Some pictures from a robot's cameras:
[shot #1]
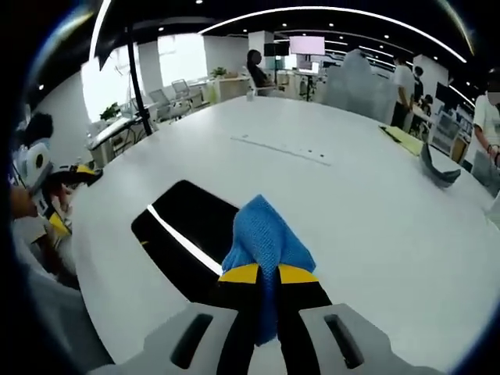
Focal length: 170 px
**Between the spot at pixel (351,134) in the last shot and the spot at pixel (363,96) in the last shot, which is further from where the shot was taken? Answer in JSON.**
{"value": "spot at pixel (363,96) in the last shot"}

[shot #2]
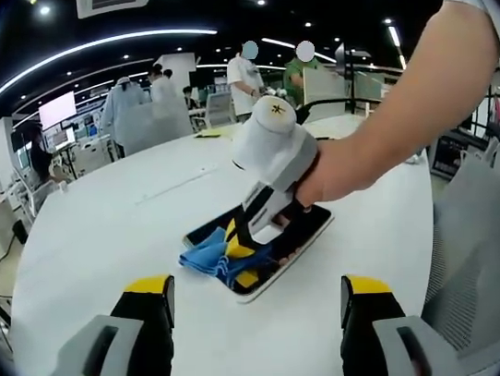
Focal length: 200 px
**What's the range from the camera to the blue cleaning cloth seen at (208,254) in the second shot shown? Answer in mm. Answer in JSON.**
{"value_mm": 242}

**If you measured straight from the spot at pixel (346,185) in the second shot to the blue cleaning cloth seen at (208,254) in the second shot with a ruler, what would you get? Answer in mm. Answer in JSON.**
{"value_mm": 185}

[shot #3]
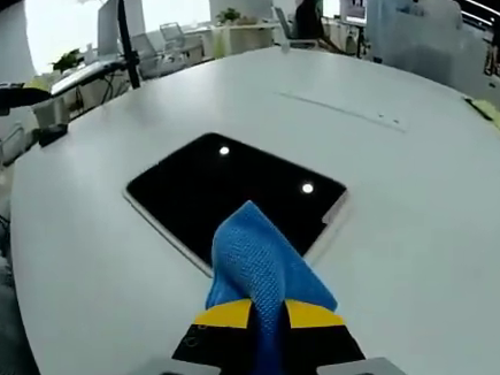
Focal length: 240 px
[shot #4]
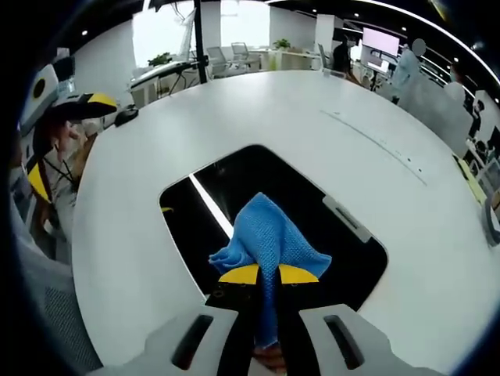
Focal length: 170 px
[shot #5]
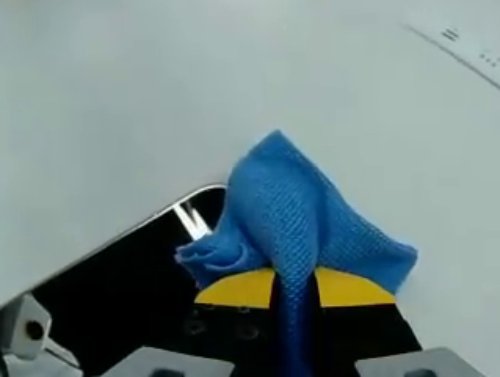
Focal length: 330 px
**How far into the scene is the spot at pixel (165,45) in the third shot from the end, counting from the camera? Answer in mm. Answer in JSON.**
{"value_mm": 3383}

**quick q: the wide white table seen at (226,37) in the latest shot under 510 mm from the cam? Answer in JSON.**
{"value": true}

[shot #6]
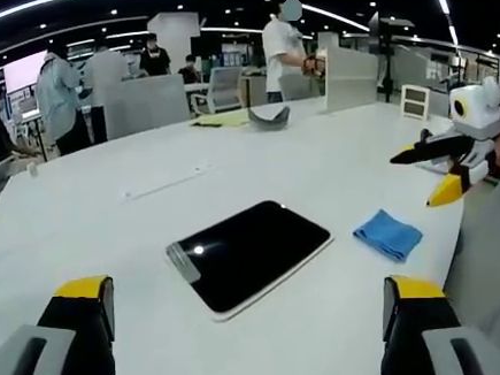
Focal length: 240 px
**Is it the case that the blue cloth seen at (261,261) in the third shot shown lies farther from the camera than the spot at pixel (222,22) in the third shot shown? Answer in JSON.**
{"value": false}

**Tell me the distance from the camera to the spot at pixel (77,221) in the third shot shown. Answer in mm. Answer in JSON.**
{"value_mm": 251}

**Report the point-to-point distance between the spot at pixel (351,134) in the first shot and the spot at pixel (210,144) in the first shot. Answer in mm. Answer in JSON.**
{"value_mm": 481}

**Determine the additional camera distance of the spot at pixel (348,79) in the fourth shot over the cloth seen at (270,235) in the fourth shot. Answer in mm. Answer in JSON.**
{"value_mm": 1386}

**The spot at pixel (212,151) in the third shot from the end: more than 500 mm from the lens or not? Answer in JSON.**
{"value": false}

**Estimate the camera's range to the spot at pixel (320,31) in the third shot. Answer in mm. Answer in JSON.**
{"value_mm": 2000}

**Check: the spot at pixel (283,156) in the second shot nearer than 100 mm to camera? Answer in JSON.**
{"value": false}

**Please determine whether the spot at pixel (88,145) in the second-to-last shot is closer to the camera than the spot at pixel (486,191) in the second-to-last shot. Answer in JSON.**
{"value": false}

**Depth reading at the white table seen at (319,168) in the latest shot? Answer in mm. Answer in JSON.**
{"value_mm": 623}

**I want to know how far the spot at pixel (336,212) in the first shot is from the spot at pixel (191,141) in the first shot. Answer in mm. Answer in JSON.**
{"value_mm": 468}

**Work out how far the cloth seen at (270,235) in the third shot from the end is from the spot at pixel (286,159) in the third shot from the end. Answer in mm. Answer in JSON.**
{"value_mm": 131}

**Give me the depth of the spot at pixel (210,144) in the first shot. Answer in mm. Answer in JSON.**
{"value_mm": 466}

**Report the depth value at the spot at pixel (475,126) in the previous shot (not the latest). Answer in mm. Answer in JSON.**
{"value_mm": 180}

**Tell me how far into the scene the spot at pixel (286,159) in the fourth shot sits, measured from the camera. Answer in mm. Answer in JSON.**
{"value_mm": 221}

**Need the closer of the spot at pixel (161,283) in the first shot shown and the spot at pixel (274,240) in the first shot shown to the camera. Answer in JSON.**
{"value": "spot at pixel (274,240) in the first shot shown"}

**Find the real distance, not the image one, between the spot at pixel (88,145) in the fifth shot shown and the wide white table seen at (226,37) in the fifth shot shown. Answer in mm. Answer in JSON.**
{"value_mm": 134}

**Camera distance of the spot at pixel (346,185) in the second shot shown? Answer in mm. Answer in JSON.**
{"value_mm": 174}

